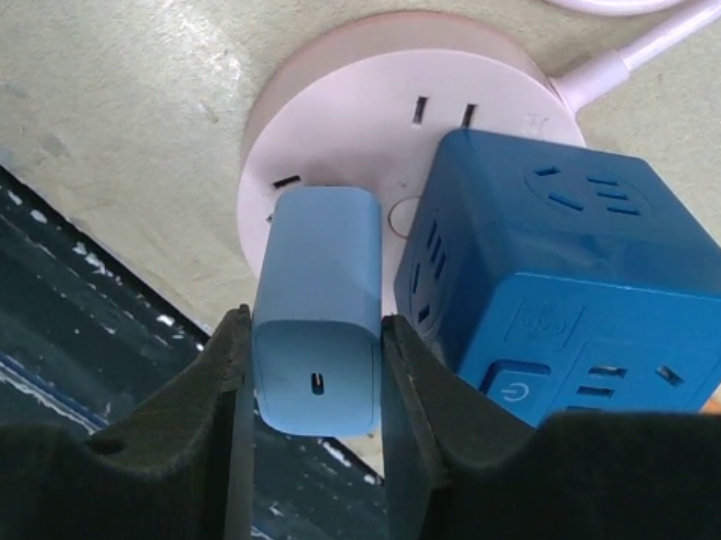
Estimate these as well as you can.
The light-blue plug at column 316, row 316 width? (Unit: centimeters) Leave out the unit. -> 2.6
For the log: distance between the pink round socket at column 410, row 75 and the light-blue plug at column 316, row 316? (Unit: centimeters) Leave out the unit. -> 6.7
How long is it, the light-blue plug at column 316, row 316? (Unit: centimeters) Leave out the unit. -> 5.9
checking depth order, the light-blue plug at column 316, row 316 or the pink round socket at column 410, row 75 nearer the camera? -> light-blue plug
